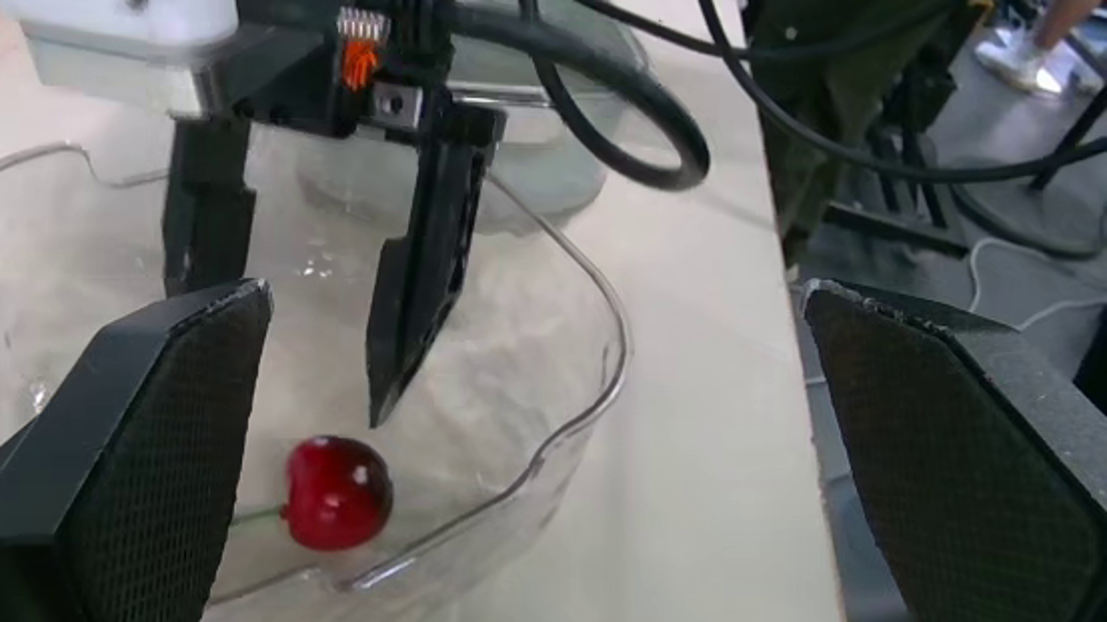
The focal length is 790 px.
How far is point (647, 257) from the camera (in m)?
0.357
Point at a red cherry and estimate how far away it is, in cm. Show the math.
Position in the image: (335, 511)
Edge pixels: (331, 550), (345, 439)
Apparent size = √((345 − 331)² + (550 − 439)²) = 112 px
Physical size ≈ 3.0 cm
Distance = focal length × physical size / apparent size = 790 × 3.0 / 112 = 21.2 cm
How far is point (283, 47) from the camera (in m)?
0.140
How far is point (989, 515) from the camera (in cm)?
6.7
